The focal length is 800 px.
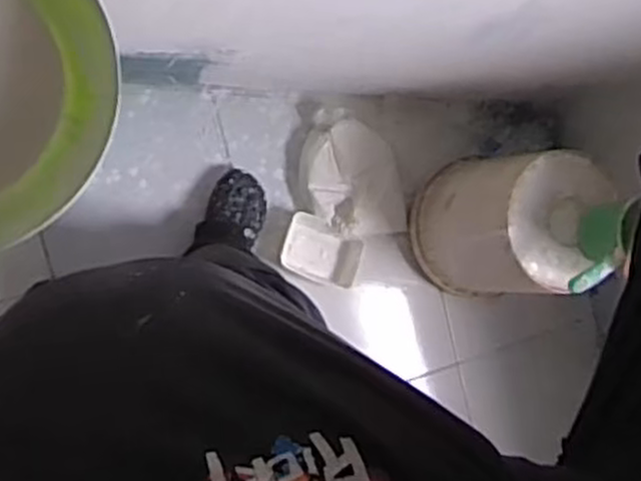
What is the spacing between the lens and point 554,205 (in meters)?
1.554

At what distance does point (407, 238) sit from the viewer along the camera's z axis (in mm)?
1848

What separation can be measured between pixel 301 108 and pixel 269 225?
0.274 meters

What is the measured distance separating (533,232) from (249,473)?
1299mm

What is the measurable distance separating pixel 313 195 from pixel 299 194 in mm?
45

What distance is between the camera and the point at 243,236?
5.452ft

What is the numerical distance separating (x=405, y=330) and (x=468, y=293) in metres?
0.911

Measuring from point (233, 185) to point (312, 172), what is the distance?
173 mm

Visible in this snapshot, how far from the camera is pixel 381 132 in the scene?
5.995 feet

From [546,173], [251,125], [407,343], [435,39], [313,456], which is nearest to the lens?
[313,456]

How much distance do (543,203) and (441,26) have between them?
1.700 feet

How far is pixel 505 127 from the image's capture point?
1915 mm

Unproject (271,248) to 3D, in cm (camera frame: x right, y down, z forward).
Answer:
(-10.4, 1.6, 170.7)

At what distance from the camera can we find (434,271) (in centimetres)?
184.6

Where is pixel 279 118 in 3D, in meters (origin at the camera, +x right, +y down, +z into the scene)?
(-0.089, -0.266, 1.752)

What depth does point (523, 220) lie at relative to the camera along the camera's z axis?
151.1cm

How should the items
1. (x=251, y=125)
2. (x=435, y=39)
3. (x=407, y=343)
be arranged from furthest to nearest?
(x=407, y=343)
(x=251, y=125)
(x=435, y=39)

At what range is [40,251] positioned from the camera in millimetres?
1578

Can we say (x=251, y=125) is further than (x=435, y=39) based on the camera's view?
Yes

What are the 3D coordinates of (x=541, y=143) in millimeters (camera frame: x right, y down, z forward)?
(566, -248, 2052)

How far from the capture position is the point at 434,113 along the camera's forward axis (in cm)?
182.0

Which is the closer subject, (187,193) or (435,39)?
(435,39)

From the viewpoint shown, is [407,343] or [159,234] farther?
[407,343]
